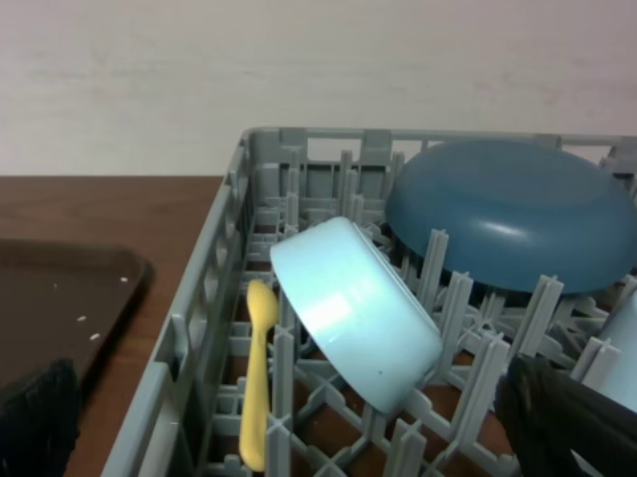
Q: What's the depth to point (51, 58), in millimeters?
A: 505 mm
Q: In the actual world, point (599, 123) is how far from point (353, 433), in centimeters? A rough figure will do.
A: 57 cm
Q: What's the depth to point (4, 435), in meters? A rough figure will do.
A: 0.07 m
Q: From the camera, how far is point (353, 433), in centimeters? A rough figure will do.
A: 27 cm
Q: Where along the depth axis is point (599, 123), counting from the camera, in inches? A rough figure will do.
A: 24 in
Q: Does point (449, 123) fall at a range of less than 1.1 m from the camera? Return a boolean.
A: true
